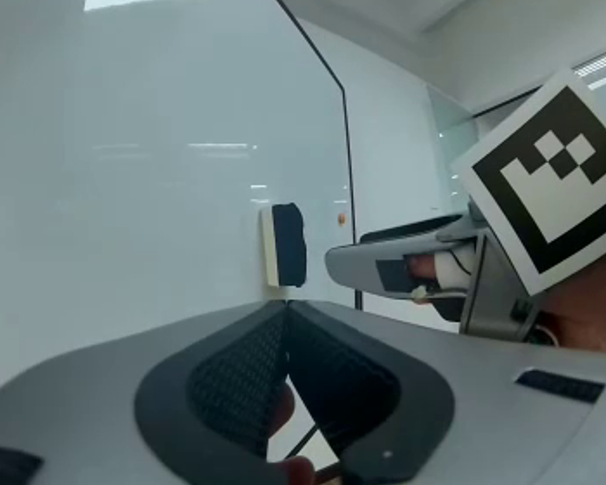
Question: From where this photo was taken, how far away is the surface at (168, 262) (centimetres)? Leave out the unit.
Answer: 23.2

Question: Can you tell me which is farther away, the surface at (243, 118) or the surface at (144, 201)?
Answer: surface at (243, 118)

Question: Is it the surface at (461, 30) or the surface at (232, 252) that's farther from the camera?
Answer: surface at (461, 30)

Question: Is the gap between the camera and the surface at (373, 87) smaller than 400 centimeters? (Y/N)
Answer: Y.

